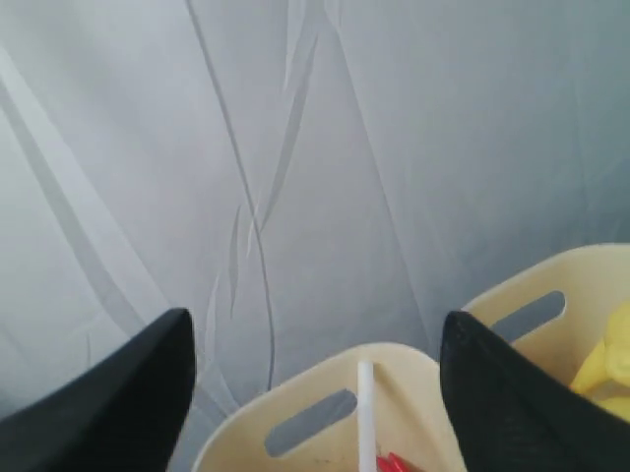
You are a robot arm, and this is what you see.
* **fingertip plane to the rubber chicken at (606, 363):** 149 mm
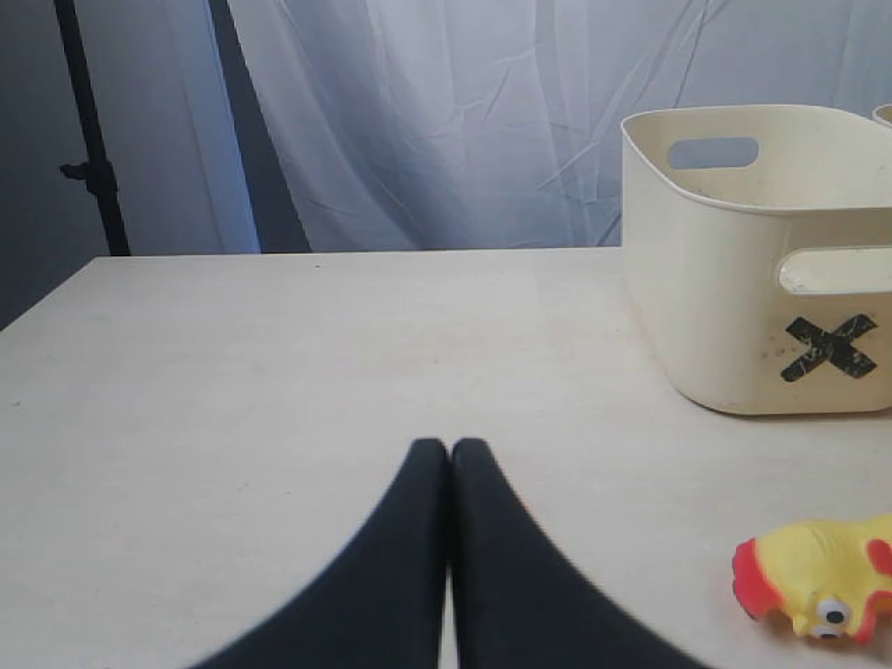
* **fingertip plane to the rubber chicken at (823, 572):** 132 mm
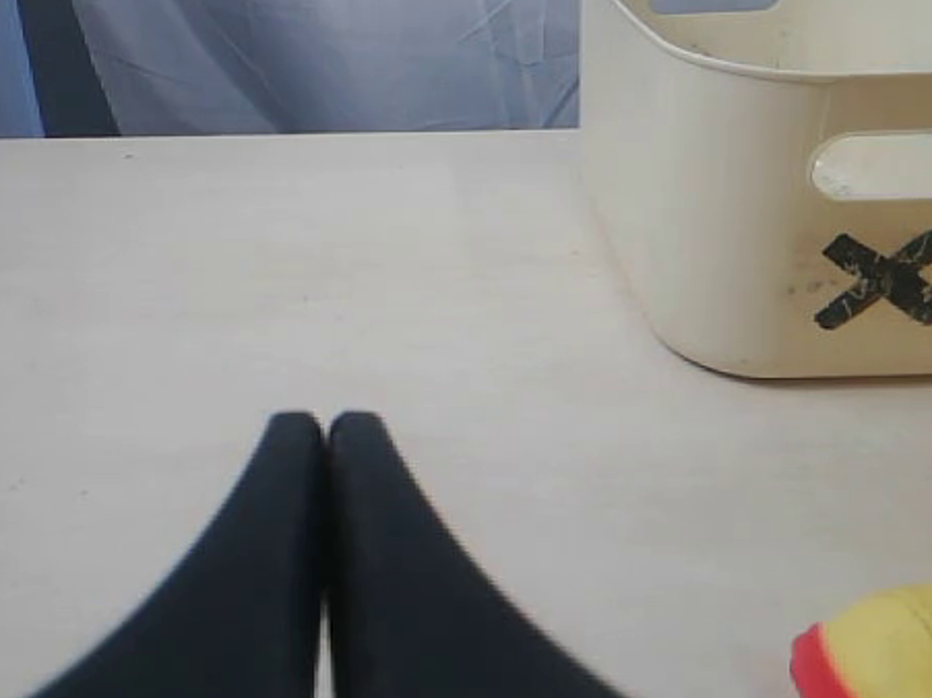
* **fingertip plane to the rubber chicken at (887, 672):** 117 mm
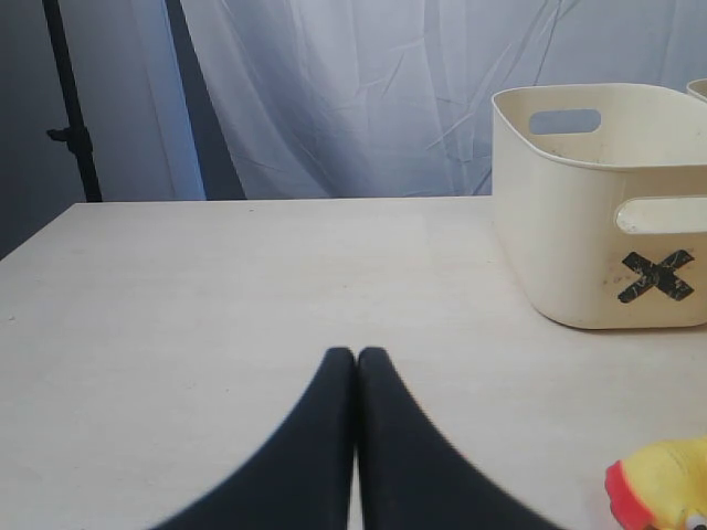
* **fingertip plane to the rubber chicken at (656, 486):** 117 mm
